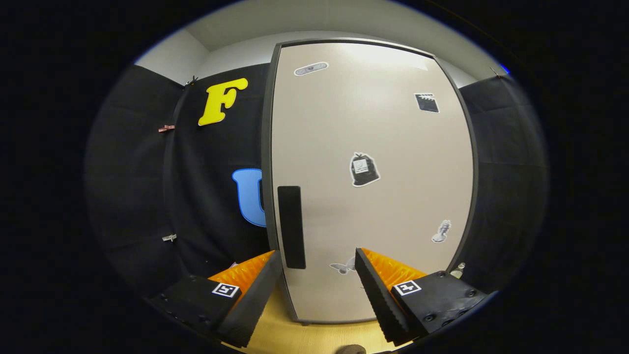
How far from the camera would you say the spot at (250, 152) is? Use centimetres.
Approx. 70.2 cm.
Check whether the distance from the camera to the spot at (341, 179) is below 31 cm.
Yes.
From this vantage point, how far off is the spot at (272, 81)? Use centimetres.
Approx. 22.9 cm.
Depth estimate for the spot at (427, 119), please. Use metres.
Approx. 0.197 m.
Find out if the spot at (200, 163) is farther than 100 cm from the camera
No.
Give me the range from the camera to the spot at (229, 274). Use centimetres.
Approx. 8.7 cm.
